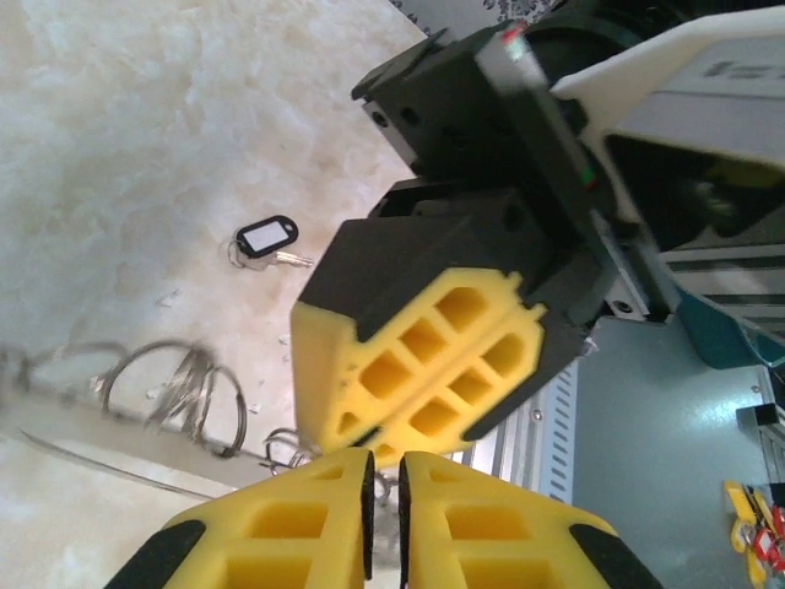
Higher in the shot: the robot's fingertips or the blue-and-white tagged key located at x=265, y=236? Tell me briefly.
In the shot, the blue-and-white tagged key located at x=265, y=236 appears higher than the robot's fingertips.
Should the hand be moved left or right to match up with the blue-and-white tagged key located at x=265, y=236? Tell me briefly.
Going by the photo, left.
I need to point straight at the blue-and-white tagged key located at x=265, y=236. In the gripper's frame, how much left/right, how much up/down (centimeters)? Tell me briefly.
Move 8.1 cm to the left and 3.1 cm down.
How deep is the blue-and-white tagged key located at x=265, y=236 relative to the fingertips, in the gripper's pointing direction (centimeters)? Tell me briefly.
The blue-and-white tagged key located at x=265, y=236: 23.4 cm.
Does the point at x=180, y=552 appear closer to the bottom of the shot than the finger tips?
Yes.
